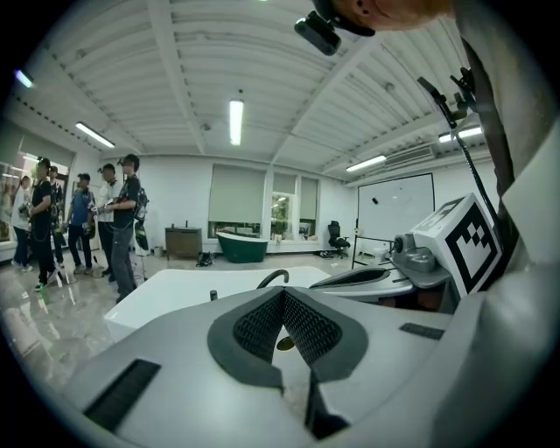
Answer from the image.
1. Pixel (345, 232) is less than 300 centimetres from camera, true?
no
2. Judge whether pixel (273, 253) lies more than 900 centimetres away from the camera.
no
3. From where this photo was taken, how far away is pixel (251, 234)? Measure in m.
Around 3.831 metres.
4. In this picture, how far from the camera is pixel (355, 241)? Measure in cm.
About 212.6 centimetres.
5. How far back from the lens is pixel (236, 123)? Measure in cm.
I'd estimate 173.6 centimetres.
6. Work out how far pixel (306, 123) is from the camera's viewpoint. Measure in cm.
213.3 centimetres or so.
